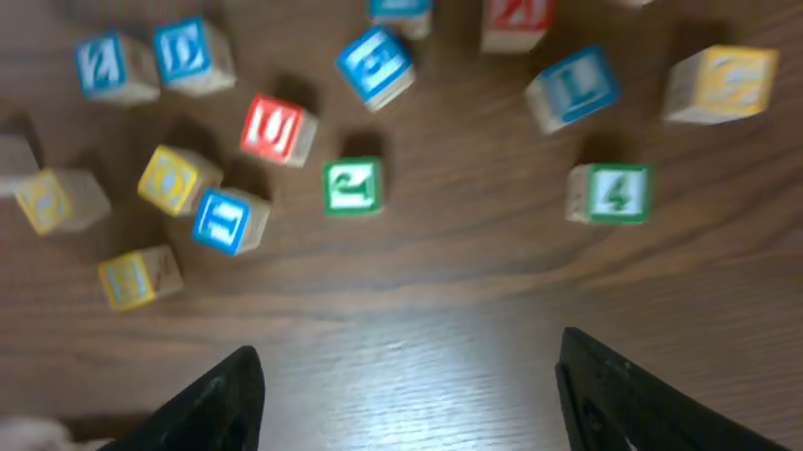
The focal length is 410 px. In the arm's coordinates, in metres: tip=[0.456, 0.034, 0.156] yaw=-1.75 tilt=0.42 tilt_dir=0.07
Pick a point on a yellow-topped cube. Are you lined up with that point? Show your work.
Yellow-topped cube: pixel (63, 201)
Where the gripper would land: (427, 273)
Offset right in the image ≈ -0.219 m
Offset up in the image ≈ 0.045 m
Image right, in the arm's axes = (cos(yaw), sin(yaw)) = (cos(-1.75), sin(-1.75)) = (-0.178, -0.984)
Image up, in the arm's axes = (-sin(yaw), cos(yaw)) = (0.984, -0.178)
Move = offset right × image right + offset up × image up = -0.219 × (-0.178, -0.984) + 0.045 × (0.984, -0.178) = (0.083, 0.207) m
Goal = tip + move = (0.456, 0.034) + (0.083, 0.207) = (0.539, 0.241) m
Length of the move = √(0.083² + 0.207²) = 0.223 m
Lined up (within 0.02 m)? 0.223 ≥ 0.02, so no
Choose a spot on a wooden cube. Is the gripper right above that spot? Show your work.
Wooden cube: pixel (180, 174)
Where the gripper would land: (427, 273)
Offset right in the image ≈ -0.142 m
Offset up in the image ≈ 0.060 m
Image right, in the arm's axes = (cos(yaw), sin(yaw)) = (cos(-1.75), sin(-1.75)) = (-0.178, -0.984)
Image up, in the arm's axes = (-sin(yaw), cos(yaw)) = (0.984, -0.178)
Move = offset right × image right + offset up × image up = -0.142 × (-0.178, -0.984) + 0.060 × (0.984, -0.178) = (0.084, 0.129) m
Goal = tip + move = (0.456, 0.034) + (0.084, 0.129) = (0.540, 0.163) m
Length of the move = √(0.084² + 0.129²) = 0.154 m
Lined up (within 0.02 m)? 0.154 ≥ 0.02, so no
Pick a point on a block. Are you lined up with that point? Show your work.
Block: pixel (720, 80)
Where the gripper would land: (427, 273)
Offset right in the image ≈ 0.146 m
Offset up in the image ≈ 0.104 m
Image right, in the arm's axes = (cos(yaw), sin(yaw)) = (cos(-1.75), sin(-1.75)) = (-0.178, -0.984)
Image up, in the arm's axes = (-sin(yaw), cos(yaw)) = (0.984, -0.178)
Move = offset right × image right + offset up × image up = 0.146 × (-0.178, -0.984) + 0.104 × (0.984, -0.178) = (0.076, -0.162) m
Goal = tip + move = (0.456, 0.034) + (0.076, -0.162) = (0.532, -0.128) m
Length of the move = √(0.076² + (-0.162)²) = 0.179 m
Lined up (within 0.02 m)? 0.179 ≥ 0.02, so no
